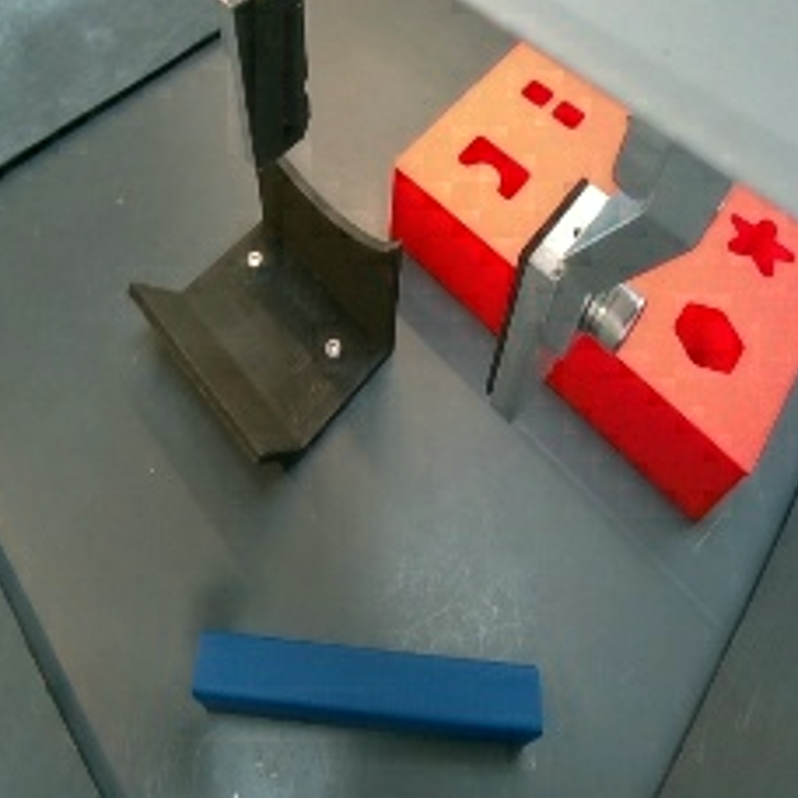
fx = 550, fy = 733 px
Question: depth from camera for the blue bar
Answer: around 23.4cm

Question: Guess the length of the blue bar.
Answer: around 14.6cm

